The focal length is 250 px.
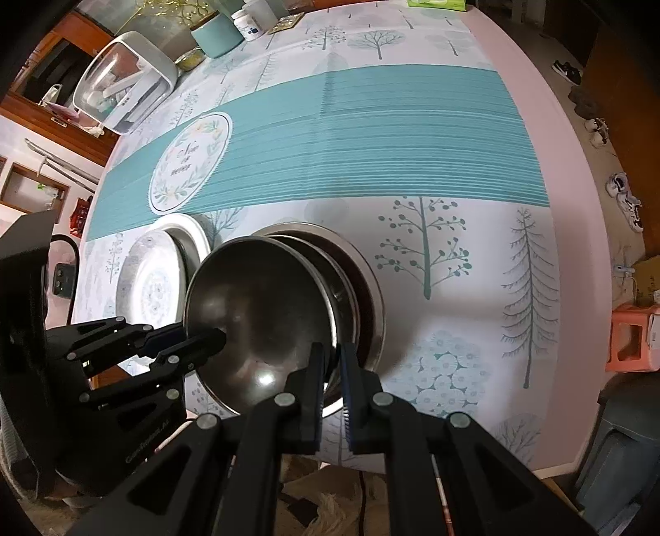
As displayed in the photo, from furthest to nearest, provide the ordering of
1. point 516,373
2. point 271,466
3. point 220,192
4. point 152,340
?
point 220,192
point 516,373
point 152,340
point 271,466

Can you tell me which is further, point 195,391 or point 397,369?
point 195,391

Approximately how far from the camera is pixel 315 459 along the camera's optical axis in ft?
0.668

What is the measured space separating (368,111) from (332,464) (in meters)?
0.377

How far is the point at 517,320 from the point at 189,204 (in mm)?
406

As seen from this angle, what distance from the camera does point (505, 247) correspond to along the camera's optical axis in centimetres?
17.9

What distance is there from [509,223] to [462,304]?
0.089 meters

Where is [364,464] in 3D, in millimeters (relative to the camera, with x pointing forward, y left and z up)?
(186, -30, -164)

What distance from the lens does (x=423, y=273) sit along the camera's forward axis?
200 millimetres

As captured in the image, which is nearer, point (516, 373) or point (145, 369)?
point (516, 373)

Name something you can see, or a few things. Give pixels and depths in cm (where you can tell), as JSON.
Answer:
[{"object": "teal canister", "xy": [217, 35]}, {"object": "tissue pack", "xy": [437, 3]}, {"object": "round counter", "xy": [548, 136]}, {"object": "tree-print tablecloth", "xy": [425, 247], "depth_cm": 20.3}]

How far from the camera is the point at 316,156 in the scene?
0.822 feet

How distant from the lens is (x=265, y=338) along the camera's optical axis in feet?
0.556

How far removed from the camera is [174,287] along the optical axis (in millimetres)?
266

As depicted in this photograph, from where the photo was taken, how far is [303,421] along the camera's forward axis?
0.074 m

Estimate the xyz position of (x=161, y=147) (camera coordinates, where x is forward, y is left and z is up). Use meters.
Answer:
(0.376, 0.350, 0.281)

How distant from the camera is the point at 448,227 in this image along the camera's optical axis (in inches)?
7.81

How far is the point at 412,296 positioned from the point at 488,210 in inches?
4.23
